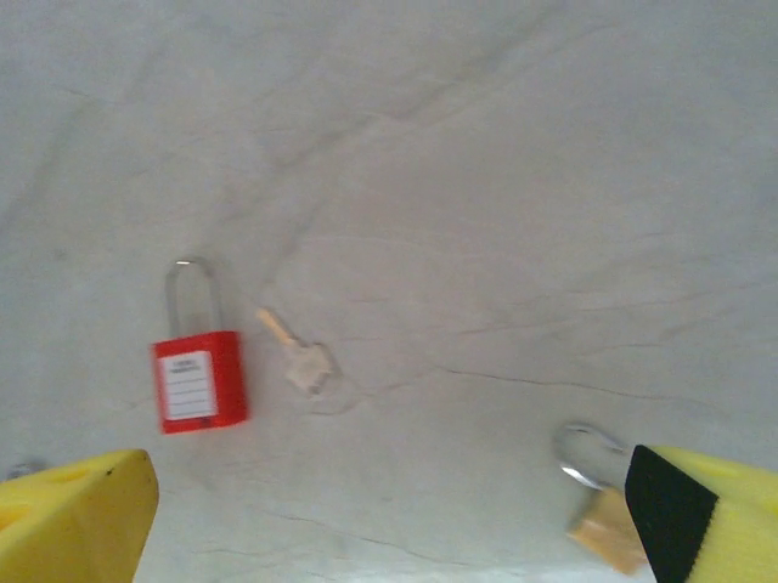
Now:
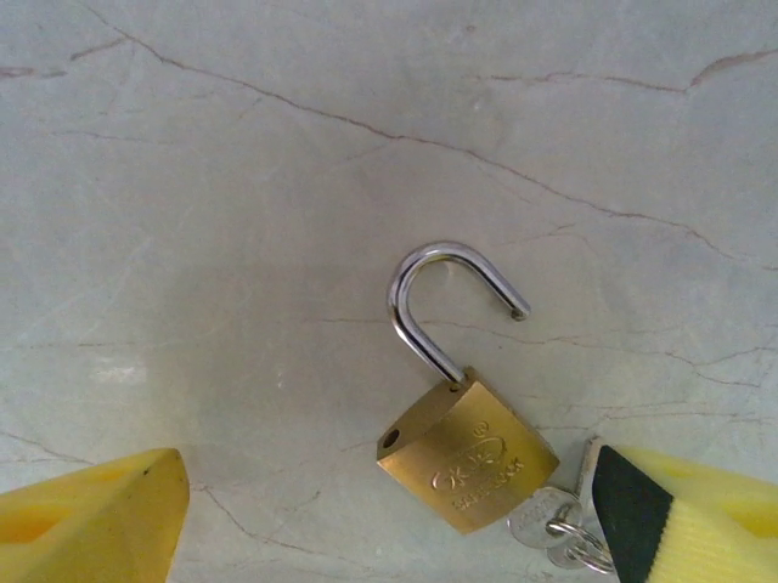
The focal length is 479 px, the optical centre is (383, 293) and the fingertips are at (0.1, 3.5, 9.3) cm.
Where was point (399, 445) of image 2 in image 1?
[579, 524]
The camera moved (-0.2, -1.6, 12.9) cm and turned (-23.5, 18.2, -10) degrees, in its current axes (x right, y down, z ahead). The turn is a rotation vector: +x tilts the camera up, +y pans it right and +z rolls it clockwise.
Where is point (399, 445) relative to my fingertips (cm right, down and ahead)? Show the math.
Same point in image 1: (579, 524)
Lens distortion: small
Corrected for the turn = (579, 524) rotated by (23.5, -18.2, 10) degrees = (385, 317)
Disparity in y = 317 − 445 = -128 px
Pixels from centre = 317 − 293 = 24 px
Depth = (focal length × move down − pixels from centre × move ahead) ÷ disparity = (479 × (-1.6) − 24 × 12.9) ÷ (-128) = (-766.4 − 309.6) ÷ (-128) = -1076 ÷ (-128) = 8.4 cm
Right of the camera = (x − centre x) × depth ÷ focal length = (399 − 383) × 8.4 ÷ 479 = 0.3 cm
Down from the camera = (y − centre y) × depth ÷ focal length = (445 − 293) × 8.4 ÷ 479 = 2.7 cm
From the fingertips = (right, down, depth) − fingertips = (0.3, 2.7, 8.4) − (0.1, 3.5, 9.3) = (0.2, -0.8, -0.9) cm
Between the fingers? maybe
